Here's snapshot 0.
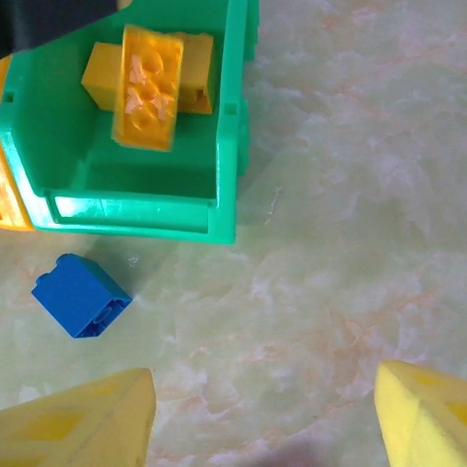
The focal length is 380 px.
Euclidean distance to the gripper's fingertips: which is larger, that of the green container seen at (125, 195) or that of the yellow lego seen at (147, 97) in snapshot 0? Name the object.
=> yellow lego
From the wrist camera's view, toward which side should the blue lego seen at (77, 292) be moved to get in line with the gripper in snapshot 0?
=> right
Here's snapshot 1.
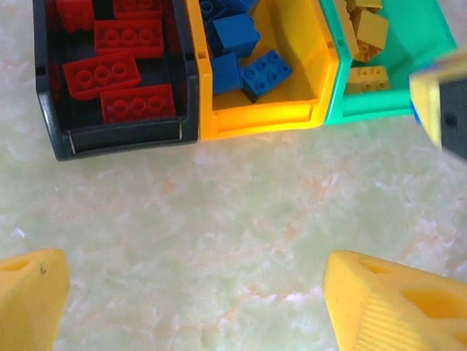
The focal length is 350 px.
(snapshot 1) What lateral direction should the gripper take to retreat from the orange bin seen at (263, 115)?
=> left
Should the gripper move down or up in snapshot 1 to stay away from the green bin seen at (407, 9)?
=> down
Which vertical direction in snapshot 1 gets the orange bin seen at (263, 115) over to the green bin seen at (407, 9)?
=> up
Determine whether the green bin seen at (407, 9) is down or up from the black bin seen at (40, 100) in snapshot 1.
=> up
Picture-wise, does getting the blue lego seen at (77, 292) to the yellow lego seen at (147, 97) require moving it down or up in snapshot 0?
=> up
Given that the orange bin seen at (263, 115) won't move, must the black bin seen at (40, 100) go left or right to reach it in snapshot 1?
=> right
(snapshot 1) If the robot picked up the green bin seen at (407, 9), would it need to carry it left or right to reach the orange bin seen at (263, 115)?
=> left
